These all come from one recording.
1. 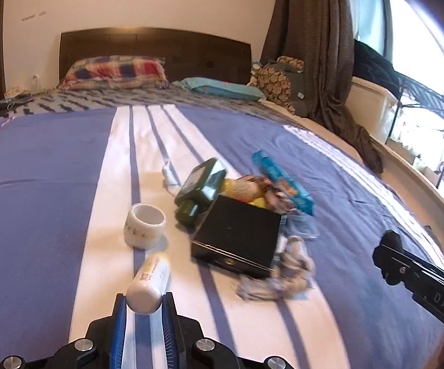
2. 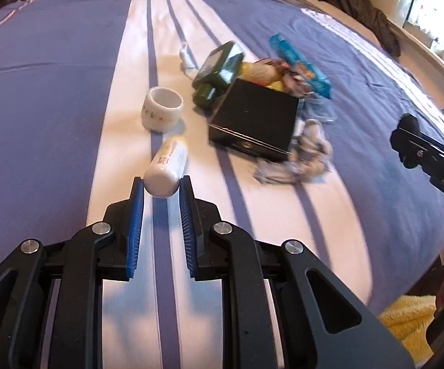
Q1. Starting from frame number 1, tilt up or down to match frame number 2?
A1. down

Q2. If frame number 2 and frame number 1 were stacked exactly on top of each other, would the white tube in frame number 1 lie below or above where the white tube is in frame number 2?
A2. below

